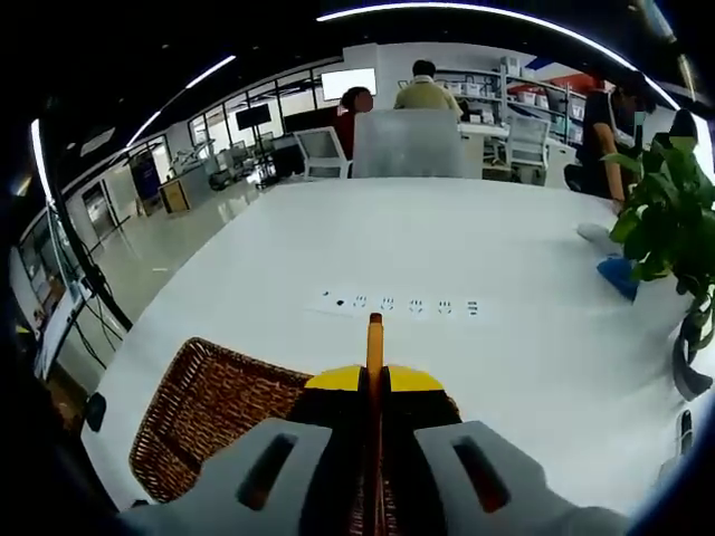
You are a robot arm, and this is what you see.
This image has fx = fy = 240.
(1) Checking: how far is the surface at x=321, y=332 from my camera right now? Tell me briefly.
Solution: Approximately 12.6 in.
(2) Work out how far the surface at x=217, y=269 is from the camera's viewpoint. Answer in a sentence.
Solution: The depth is 18.8 in.
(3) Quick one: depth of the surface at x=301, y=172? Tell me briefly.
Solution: 162.3 in, roughly.
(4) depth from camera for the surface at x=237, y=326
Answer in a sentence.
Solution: I'd estimate 13.3 in.
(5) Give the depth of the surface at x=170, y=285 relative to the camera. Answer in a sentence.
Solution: It's 17.6 in away.
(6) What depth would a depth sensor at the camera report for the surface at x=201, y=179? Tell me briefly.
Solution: Roughly 149.4 in.
